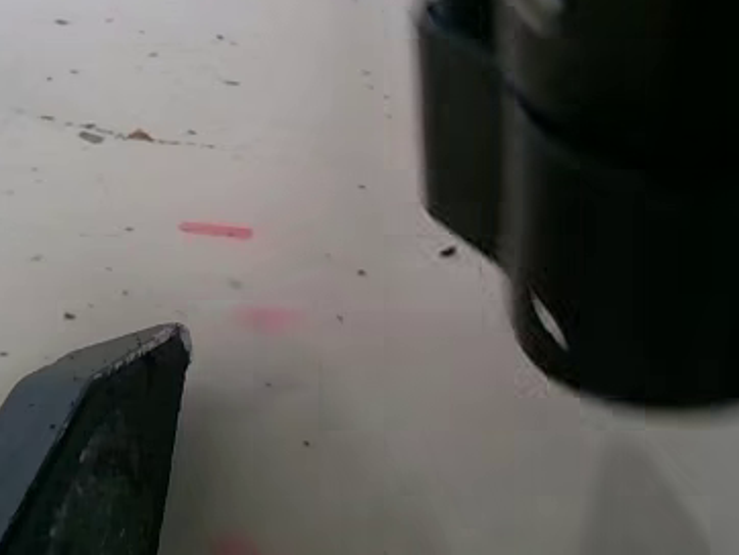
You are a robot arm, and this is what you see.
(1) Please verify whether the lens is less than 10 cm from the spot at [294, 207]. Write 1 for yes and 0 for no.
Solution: 0
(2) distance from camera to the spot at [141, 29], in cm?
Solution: Around 16.7 cm.
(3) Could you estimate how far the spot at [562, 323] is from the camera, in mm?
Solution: Around 65 mm.
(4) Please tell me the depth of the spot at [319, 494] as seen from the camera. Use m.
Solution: Around 0.098 m.
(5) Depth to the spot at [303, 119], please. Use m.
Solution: Around 0.151 m.
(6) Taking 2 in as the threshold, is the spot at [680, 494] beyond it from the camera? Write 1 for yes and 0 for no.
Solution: 1
